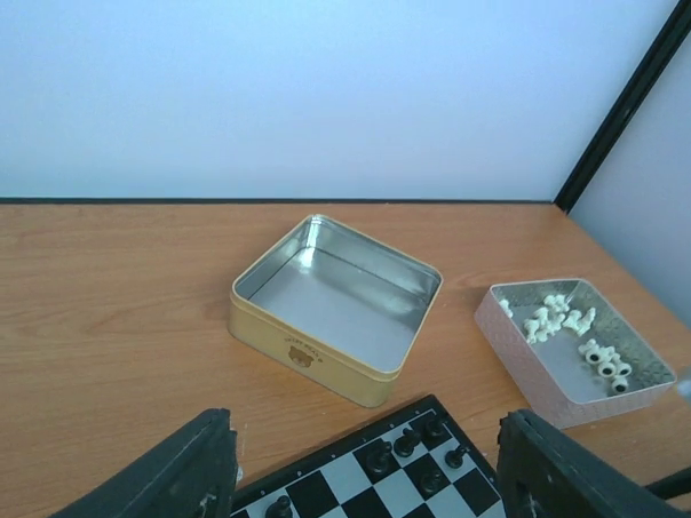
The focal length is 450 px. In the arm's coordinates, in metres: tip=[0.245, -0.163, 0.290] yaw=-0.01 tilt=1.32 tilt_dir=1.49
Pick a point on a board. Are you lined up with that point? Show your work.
Board: pixel (347, 508)
Where the gripper would land, going straight down: below the image
Gap right in the image ≈ 0.053 m
Gap up in the image ≈ 0.100 m
Image right, in the arm's axes = (cos(yaw), sin(yaw)) = (cos(-0.01), sin(-0.01)) = (1.000, -0.010)
Image up, in the arm's axes = (-sin(yaw), cos(yaw)) = (0.010, 1.000)
Move = gap right × image right + gap up × image up = 0.053 × (1.000, -0.010) + 0.100 × (0.010, 1.000) = (0.054, 0.099) m
Target = tip + move = (0.245, -0.163) + (0.054, 0.099) = (0.299, -0.064) m
Distance to move = √(0.054² + 0.099²) = 0.113 m
Lined up (within 0.02 m)? 0.113 ≥ 0.02, so no
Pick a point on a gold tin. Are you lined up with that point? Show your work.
Gold tin: pixel (334, 303)
Where the gripper would land, going straight down: below the image
Gap right in the image ≈ 0.033 m
Gap up in the image ≈ 0.334 m
Image right, in the arm's axes = (cos(yaw), sin(yaw)) = (cos(-0.01), sin(-0.01)) = (1.000, -0.010)
Image up, in the arm's axes = (-sin(yaw), cos(yaw)) = (0.010, 1.000)
Move = gap right × image right + gap up × image up = 0.033 × (1.000, -0.010) + 0.334 × (0.010, 1.000) = (0.036, 0.334) m
Target = tip + move = (0.245, -0.163) + (0.036, 0.334) = (0.281, 0.171) m
Distance to move = √(0.036² + 0.334²) = 0.336 m
Lined up (within 0.02 m)? 0.336 ≥ 0.02, so no
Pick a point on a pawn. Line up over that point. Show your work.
Pawn: pixel (453, 457)
Where the gripper would land, going straight down: below the image
Gap right in the image ≈ 0.145 m
Gap up in the image ≈ 0.148 m
Image right, in the arm's axes = (cos(yaw), sin(yaw)) = (cos(-0.01), sin(-0.01)) = (1.000, -0.010)
Image up, in the arm's axes = (-sin(yaw), cos(yaw)) = (0.010, 1.000)
Move = gap right × image right + gap up × image up = 0.145 × (1.000, -0.010) + 0.148 × (0.010, 1.000) = (0.146, 0.147) m
Target = tip + move = (0.245, -0.163) + (0.146, 0.147) = (0.391, -0.016) m
Distance to move = √(0.146² + 0.147²) = 0.207 m
Lined up to begin with (within 0.02 m)? 0.207 ≥ 0.02, so no
